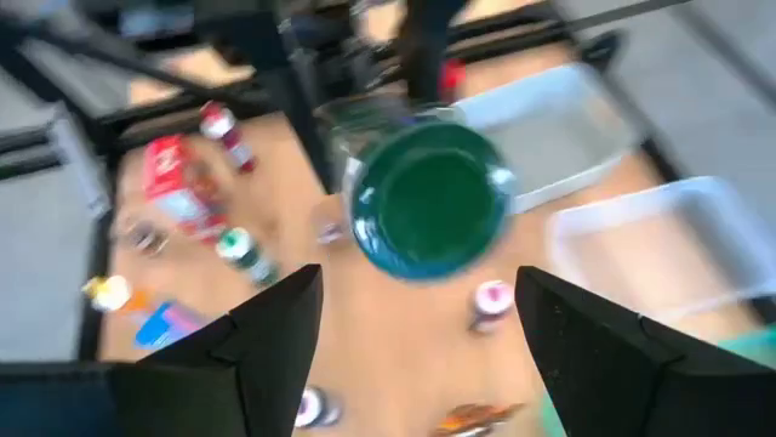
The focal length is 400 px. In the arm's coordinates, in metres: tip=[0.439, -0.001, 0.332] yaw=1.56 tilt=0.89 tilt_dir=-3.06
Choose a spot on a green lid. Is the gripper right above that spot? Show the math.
Green lid: pixel (427, 213)
Spot straight below the gripper: (424, 283)
Offset right in the picture: about 0.002 m
Offset up in the picture: about 0.016 m
Picture right, in the arm's axes = (cos(yaw), sin(yaw)) = (cos(1.56), sin(1.56)) = (0.011, 1.000)
Picture up, in the arm's axes = (-sin(yaw), cos(yaw)) = (-1.000, 0.011)
Move = offset right * picture right + offset up * picture up = 0.002 * (0.011, 1.000) + 0.016 * (-1.000, 0.011) = (-0.016, 0.002) m
New position = tip + move = (0.439, -0.001) + (-0.016, 0.002) = (0.423, 0.001) m
Length of the move = sqrt((-0.016)^2 + 0.002^2) = 0.016 m
Lined up (within 0.02 m)? 0.016 < 0.02, so yes
